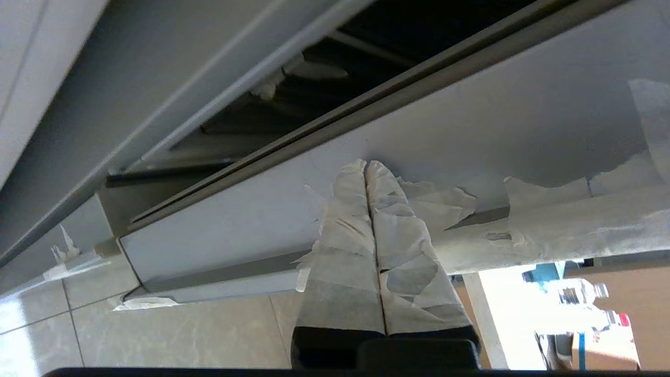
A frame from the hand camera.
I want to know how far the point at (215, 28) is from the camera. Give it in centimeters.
17.8
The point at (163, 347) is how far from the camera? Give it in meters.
0.969
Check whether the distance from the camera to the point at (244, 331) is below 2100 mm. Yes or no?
yes
